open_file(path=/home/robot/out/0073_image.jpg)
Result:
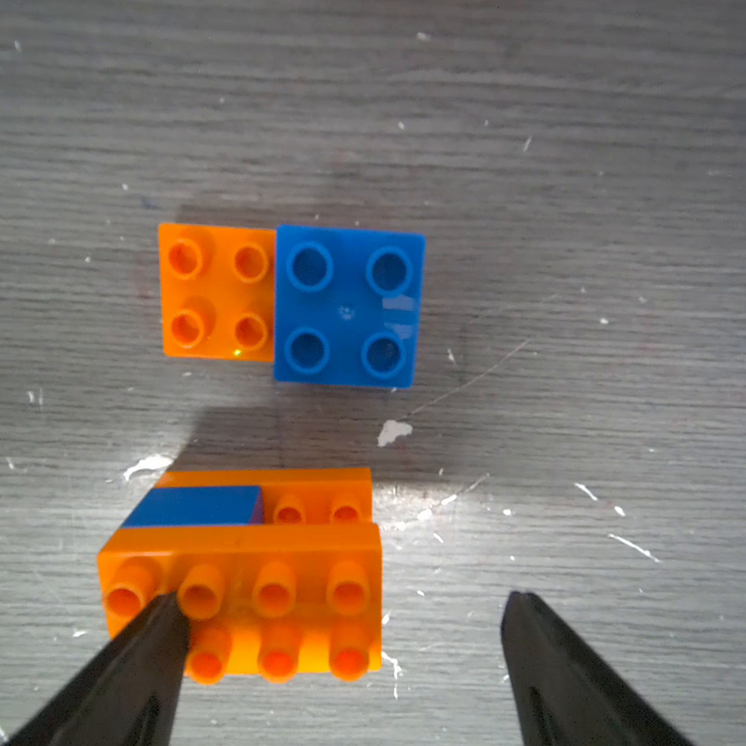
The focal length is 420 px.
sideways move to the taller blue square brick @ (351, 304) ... 2 mm to the left
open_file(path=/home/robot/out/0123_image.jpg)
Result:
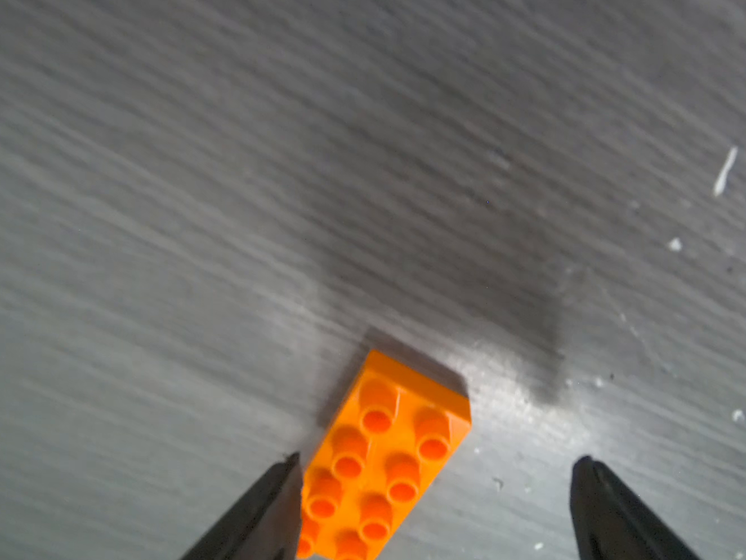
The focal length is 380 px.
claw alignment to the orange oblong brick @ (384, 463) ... 12 mm to the left, then 1 mm up
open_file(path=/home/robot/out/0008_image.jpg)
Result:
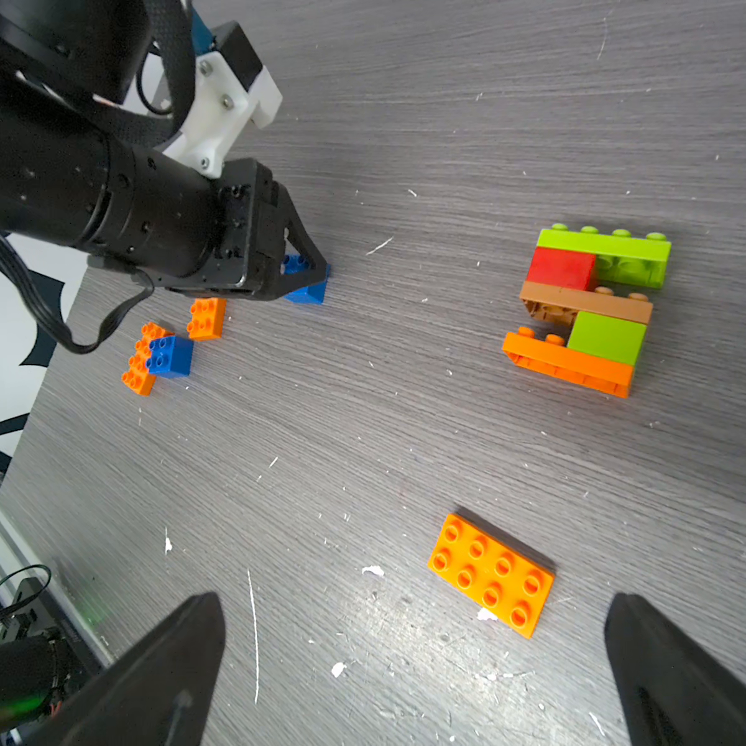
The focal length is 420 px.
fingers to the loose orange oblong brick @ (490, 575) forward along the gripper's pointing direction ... 95 mm
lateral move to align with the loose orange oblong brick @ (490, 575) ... 33 mm to the right
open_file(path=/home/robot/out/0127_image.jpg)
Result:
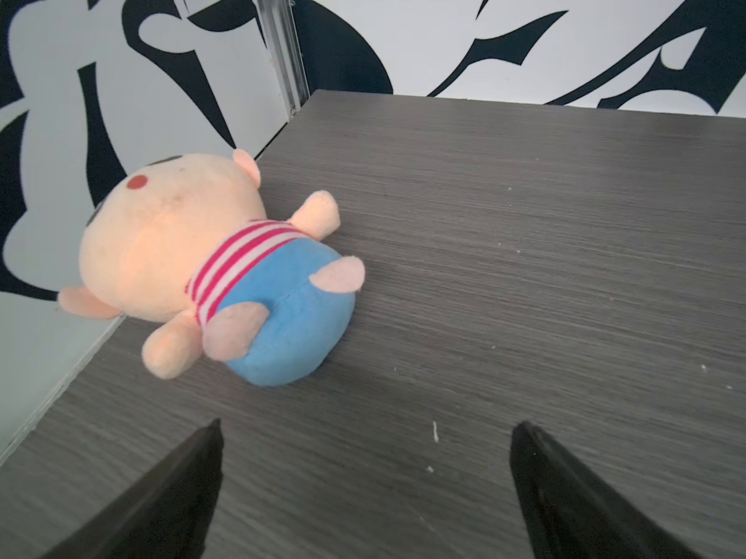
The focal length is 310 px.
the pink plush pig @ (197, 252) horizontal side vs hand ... left
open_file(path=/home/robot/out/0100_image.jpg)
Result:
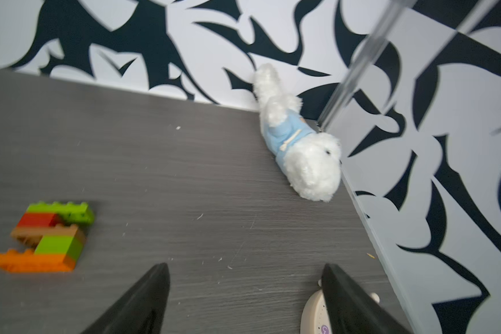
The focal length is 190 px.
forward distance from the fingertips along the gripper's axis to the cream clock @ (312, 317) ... 73 mm
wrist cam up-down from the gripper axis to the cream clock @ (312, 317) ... 181 mm down
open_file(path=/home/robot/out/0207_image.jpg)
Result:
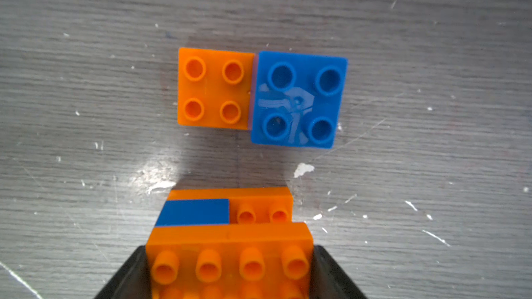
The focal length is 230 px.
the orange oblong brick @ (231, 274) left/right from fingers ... 2 mm to the left
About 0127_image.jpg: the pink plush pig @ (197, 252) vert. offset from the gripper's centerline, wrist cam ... 20 mm up
